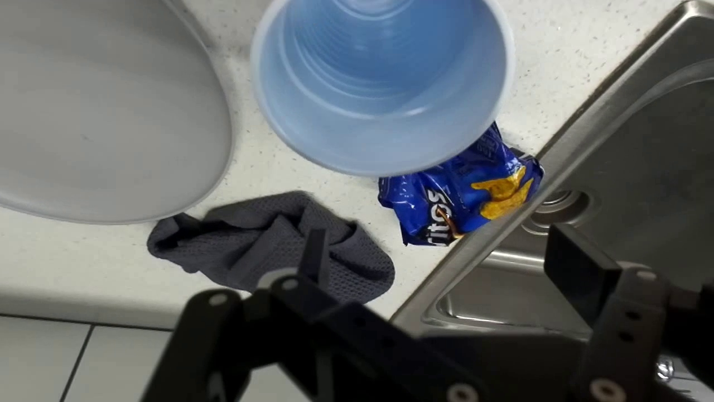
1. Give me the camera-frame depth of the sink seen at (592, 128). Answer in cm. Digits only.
31.7
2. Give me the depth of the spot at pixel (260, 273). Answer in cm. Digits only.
37.9
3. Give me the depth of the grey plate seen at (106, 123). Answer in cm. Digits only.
30.5
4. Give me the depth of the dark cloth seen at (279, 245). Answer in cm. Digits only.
36.4
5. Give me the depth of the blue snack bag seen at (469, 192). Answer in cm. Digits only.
30.6
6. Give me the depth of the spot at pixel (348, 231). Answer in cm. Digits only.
39.0
